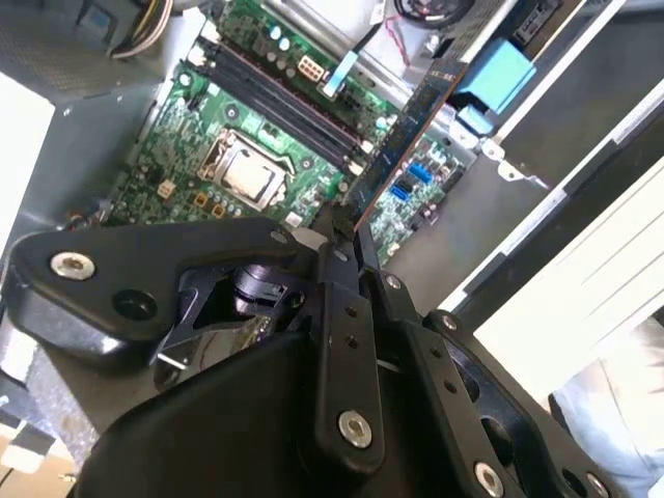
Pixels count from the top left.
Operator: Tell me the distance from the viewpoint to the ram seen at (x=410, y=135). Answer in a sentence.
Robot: The ram seen at (x=410, y=135) lies at roughly 14.4 centimetres from the camera.
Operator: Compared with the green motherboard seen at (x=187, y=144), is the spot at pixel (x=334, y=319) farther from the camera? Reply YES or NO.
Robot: NO.
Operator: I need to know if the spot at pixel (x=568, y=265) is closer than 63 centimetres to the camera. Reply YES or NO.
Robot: YES.
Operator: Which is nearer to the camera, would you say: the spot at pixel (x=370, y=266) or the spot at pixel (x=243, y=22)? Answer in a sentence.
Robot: The spot at pixel (x=370, y=266) and the spot at pixel (x=243, y=22) differ in depth, and the closer of them is the spot at pixel (x=370, y=266).
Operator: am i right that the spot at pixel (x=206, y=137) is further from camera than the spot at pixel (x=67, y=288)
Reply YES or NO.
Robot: YES.
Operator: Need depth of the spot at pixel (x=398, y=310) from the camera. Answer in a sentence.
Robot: Relative to the camera, the spot at pixel (x=398, y=310) sits at a depth of 11.2 centimetres.
